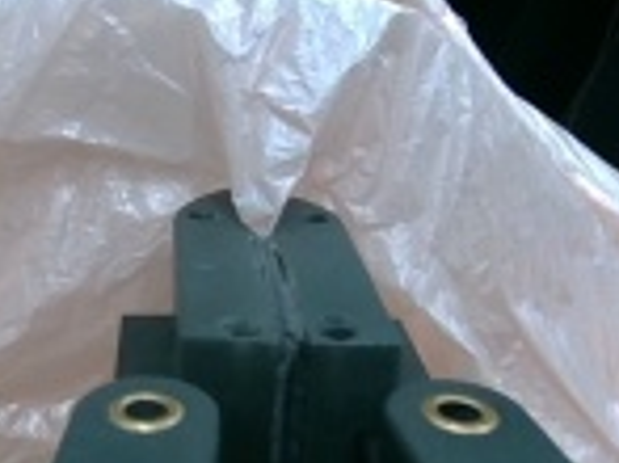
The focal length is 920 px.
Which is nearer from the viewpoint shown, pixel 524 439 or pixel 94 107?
pixel 524 439

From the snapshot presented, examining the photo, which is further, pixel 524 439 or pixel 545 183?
pixel 545 183

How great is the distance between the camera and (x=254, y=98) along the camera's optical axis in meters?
0.11

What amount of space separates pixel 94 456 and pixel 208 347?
0.054ft

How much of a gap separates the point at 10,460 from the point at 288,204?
0.05m

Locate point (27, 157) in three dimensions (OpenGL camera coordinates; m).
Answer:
(-0.036, 0.010, -0.114)

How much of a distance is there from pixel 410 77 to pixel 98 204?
0.04 meters

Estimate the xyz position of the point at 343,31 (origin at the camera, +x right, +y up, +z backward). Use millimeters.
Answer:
(4, 26, -118)

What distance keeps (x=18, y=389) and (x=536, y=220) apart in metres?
0.07

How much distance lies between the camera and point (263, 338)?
0.264 ft

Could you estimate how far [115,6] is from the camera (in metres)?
0.12

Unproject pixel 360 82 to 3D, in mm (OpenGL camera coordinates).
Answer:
(6, 18, -113)

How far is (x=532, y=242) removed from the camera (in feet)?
0.40

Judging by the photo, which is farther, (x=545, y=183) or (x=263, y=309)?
(x=545, y=183)

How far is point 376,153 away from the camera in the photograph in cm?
11.2

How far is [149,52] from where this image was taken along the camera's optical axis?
0.11 m

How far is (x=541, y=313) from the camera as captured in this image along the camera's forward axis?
0.395 ft

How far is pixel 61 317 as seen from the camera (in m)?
0.10

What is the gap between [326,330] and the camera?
0.08 m

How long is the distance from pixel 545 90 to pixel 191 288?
5.945 feet
